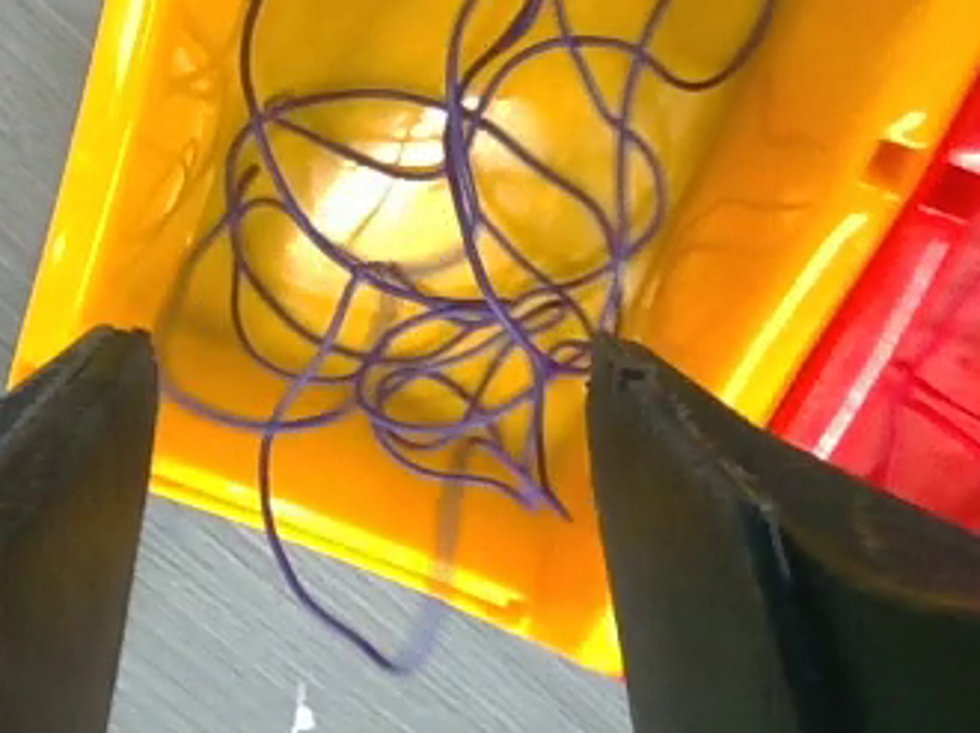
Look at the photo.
Along the gripper's pointing direction, would the yellow bin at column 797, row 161 lie beyond a 3 inches advance?
Answer:
No
Does the yellow bin lie left or right of the jaws? Reply in plain English.
Answer:
Looks like right.
